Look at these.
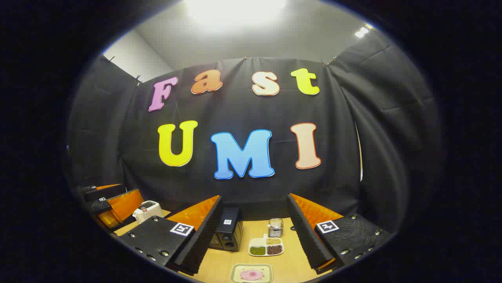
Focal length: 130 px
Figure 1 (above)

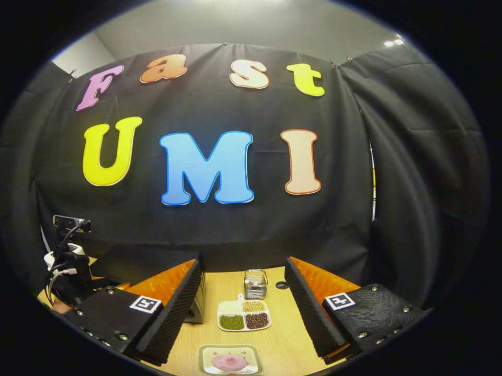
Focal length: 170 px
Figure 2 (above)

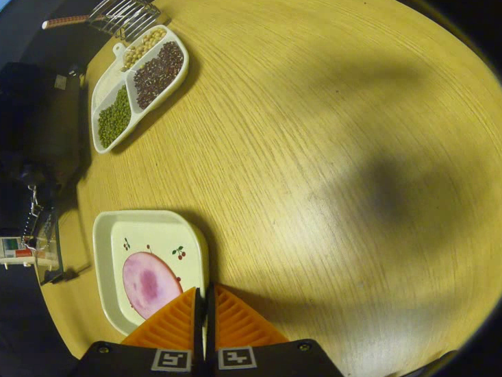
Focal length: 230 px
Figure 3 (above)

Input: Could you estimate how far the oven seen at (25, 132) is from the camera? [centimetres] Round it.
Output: 16
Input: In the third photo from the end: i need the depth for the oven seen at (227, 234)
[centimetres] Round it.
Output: 38
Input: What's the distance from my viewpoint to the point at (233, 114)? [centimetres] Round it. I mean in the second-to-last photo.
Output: 67
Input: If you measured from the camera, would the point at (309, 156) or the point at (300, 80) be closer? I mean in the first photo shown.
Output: point at (309, 156)
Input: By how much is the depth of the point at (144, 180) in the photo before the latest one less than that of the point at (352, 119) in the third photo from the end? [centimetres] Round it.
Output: 21
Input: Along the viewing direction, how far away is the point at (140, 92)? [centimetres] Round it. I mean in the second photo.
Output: 54
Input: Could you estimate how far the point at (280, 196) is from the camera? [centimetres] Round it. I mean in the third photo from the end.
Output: 73
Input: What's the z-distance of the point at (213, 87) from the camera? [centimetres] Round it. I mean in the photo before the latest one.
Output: 65
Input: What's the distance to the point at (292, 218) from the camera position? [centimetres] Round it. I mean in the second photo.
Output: 72
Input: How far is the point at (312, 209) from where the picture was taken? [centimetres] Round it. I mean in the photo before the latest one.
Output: 74
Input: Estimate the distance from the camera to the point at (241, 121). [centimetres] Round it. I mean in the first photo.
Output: 80
